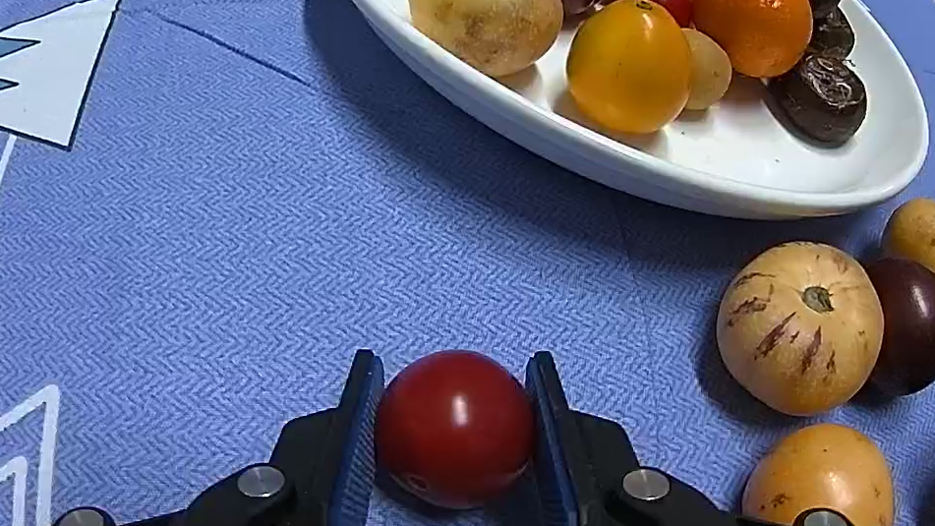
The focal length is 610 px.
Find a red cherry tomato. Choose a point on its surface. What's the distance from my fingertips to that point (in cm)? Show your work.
Where the fingertips would meet: at (453, 373), depth ≈ 13.1 cm
Red cherry tomato: at (454, 423), depth ≈ 10.0 cm
Ahead = object depth - fingertip depth = 10.0 - 13.1 = -3.1 cm
Right of the fingertips ≈ 0.0 cm
Down from the fingertips ≈ 0.1 cm
Distance = √(ahead² + right² + down²) = √((-3.1)² + 0.0² + 0.1²) = 3.1 cm
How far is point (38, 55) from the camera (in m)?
0.176
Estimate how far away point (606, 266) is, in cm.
15.8
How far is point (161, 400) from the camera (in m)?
0.117
